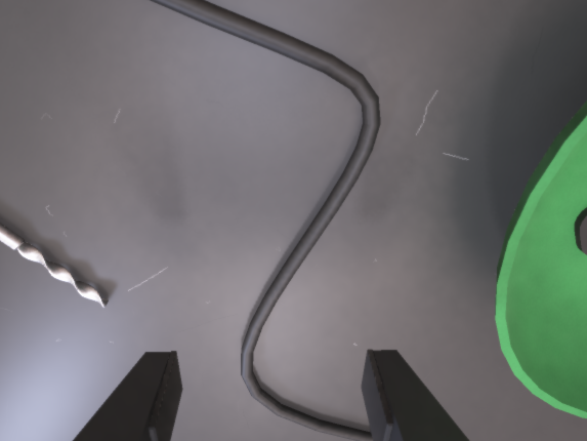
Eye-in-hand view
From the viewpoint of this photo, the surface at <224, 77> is 116 millimetres away.
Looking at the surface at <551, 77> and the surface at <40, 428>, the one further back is the surface at <40, 428>.
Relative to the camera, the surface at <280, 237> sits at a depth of 143 millimetres.
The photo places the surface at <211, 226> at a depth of 139 millimetres.
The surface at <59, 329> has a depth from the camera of 157 millimetres.
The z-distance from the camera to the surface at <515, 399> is 194 millimetres.
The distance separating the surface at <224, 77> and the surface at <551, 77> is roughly 99 millimetres.
